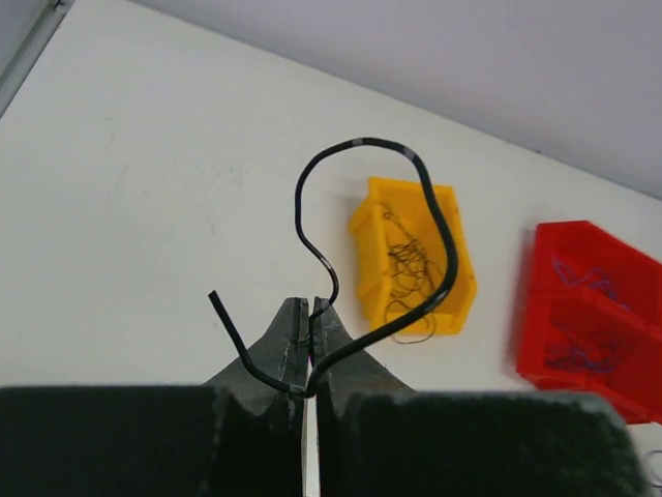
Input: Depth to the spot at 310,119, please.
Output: 0.652 metres
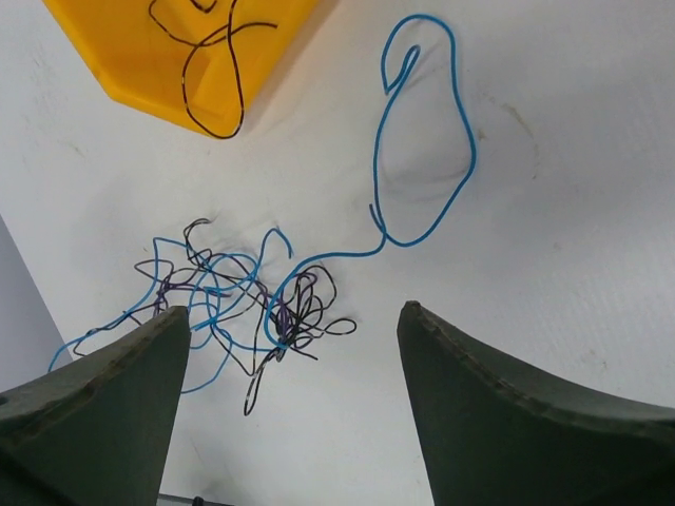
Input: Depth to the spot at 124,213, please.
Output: 0.398 metres
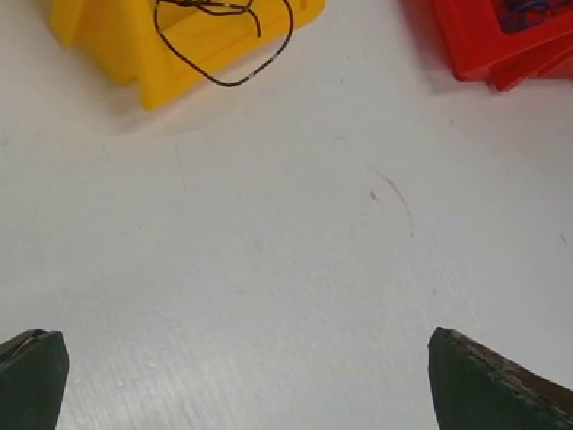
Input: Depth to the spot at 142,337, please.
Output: 0.253 metres
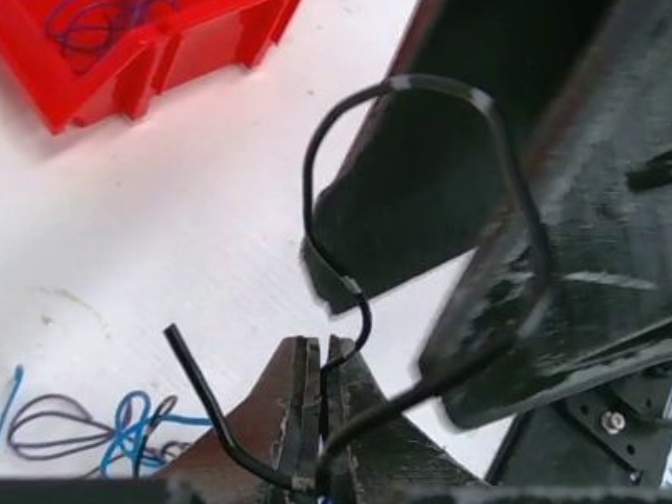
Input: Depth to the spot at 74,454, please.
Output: 0.320 metres
